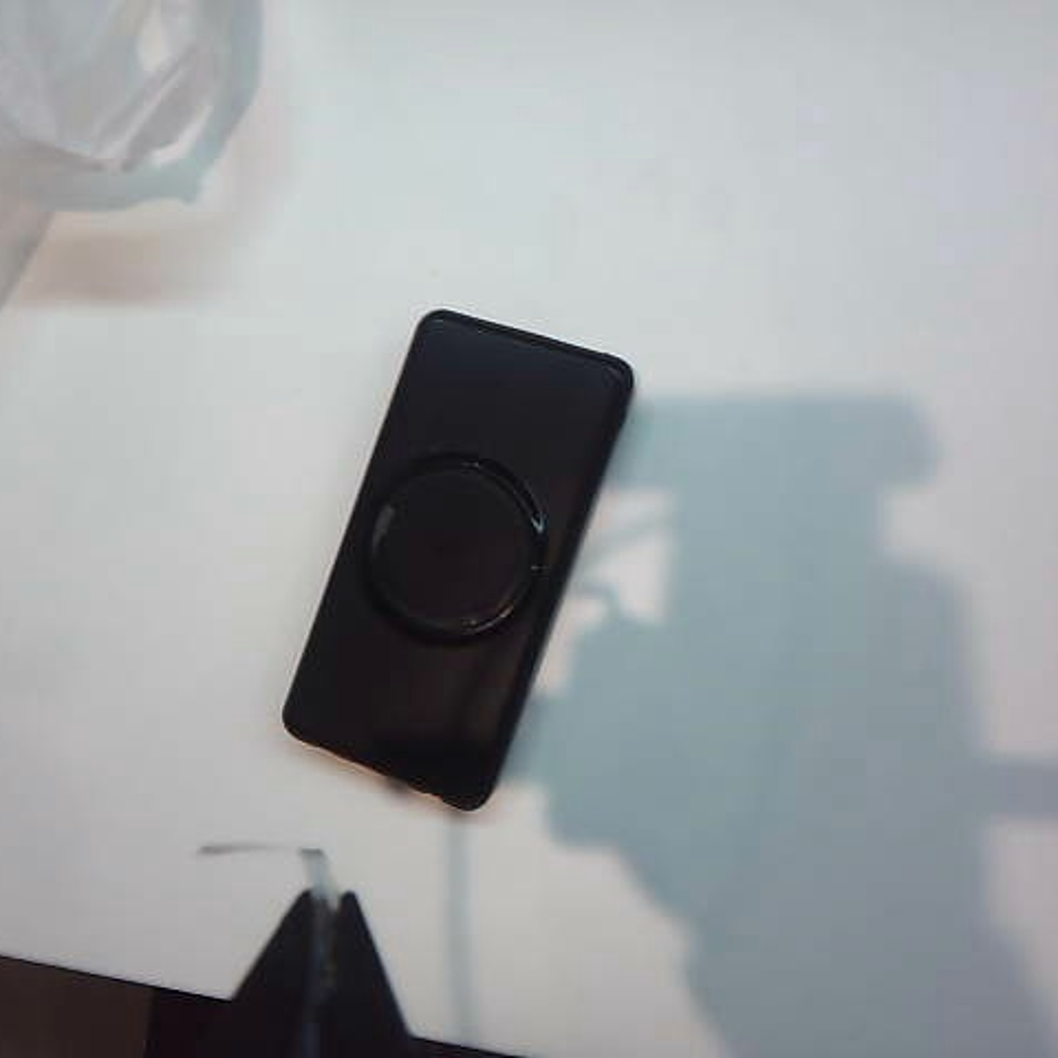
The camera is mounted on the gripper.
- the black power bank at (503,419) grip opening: 2.6 in
